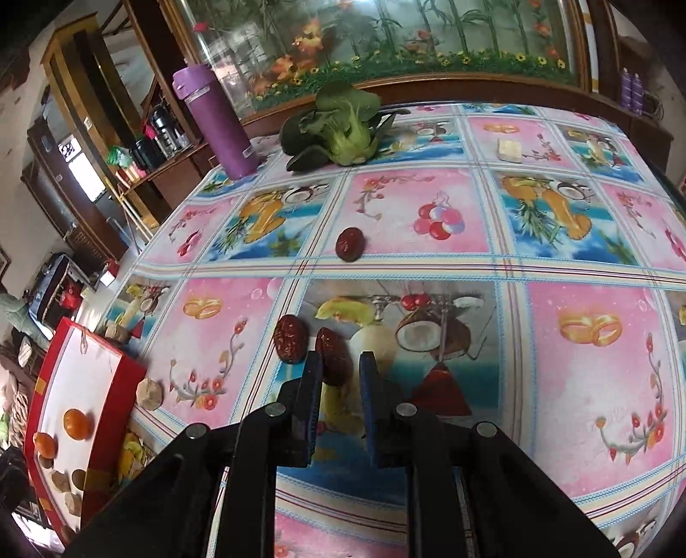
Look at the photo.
Where along the depth axis is the surface at (256,118), counting from the camera?
a. 103.0 centimetres b. 52.4 centimetres c. 202.2 centimetres
a.

I need the actual distance from the surface at (200,374) to the surface at (505,216), not the on-screen one.
a. 43.7 centimetres b. 25.8 centimetres
b.

How much distance lies between the surface at (254,328) and the surface at (288,265), point to point?
a. 5.7 centimetres b. 2.6 centimetres
a.

Can you measure the surface at (256,118) to the surface at (493,89)?
a. 39.8 centimetres b. 24.2 centimetres c. 65.4 centimetres d. 107.6 centimetres
d.

What's the depth to the surface at (505,216)?
a. 17.1 centimetres b. 32.1 centimetres
a.

